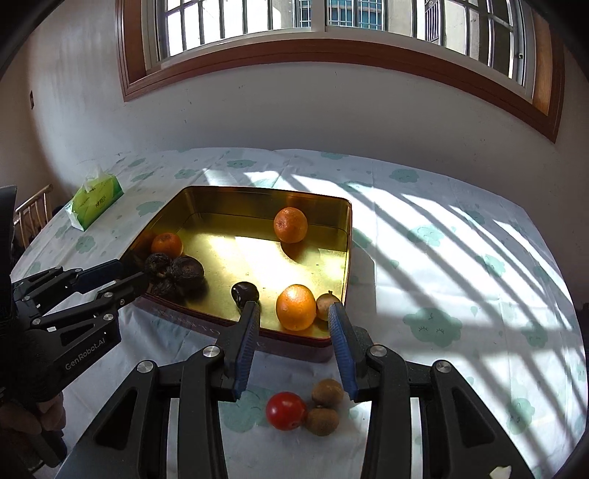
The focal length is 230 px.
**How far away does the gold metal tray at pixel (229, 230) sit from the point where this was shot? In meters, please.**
0.297 m

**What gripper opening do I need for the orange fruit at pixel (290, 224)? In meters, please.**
0.040 m

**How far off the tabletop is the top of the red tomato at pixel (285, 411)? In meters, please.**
0.027 m

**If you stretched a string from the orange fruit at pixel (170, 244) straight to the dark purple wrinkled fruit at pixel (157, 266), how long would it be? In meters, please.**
0.038 m

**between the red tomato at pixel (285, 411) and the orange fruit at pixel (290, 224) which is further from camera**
the orange fruit

